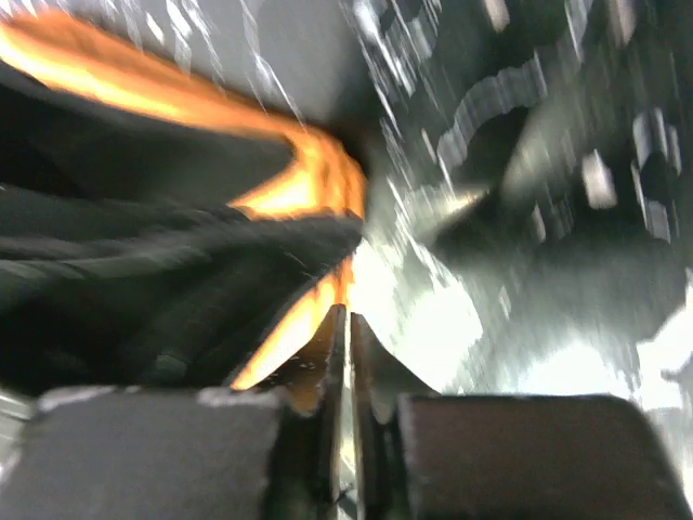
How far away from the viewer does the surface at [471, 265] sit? 136 millimetres
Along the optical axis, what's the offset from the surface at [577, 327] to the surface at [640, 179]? -28 millimetres
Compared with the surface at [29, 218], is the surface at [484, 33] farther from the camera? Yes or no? yes
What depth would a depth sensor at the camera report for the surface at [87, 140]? 103 millimetres
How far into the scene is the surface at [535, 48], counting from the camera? 96 millimetres
